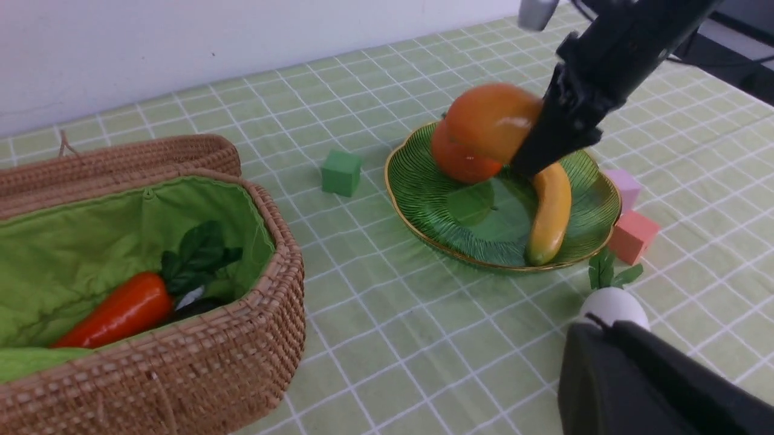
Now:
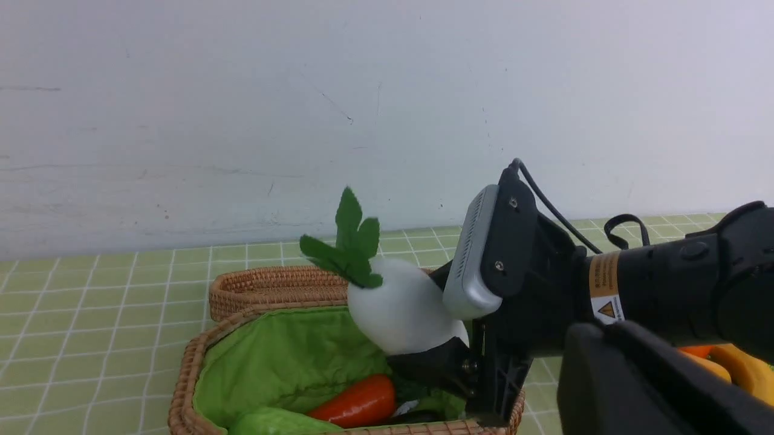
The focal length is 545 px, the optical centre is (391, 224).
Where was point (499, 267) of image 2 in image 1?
moved
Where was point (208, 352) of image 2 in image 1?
out of view
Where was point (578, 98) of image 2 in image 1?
out of view
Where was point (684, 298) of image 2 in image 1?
moved
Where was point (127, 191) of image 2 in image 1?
out of view
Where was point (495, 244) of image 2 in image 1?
moved
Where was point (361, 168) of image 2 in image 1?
[88, 22]
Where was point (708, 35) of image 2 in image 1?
out of view
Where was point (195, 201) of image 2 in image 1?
out of view
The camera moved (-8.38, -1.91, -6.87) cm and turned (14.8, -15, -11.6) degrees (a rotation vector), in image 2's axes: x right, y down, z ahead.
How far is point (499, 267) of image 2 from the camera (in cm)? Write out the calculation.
Match in image 1: it moved, so can't triangulate
Depth ≈ 26.5 cm
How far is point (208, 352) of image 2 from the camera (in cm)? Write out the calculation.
Match in image 1: out of view, so can't triangulate
Depth ≈ 45.4 cm
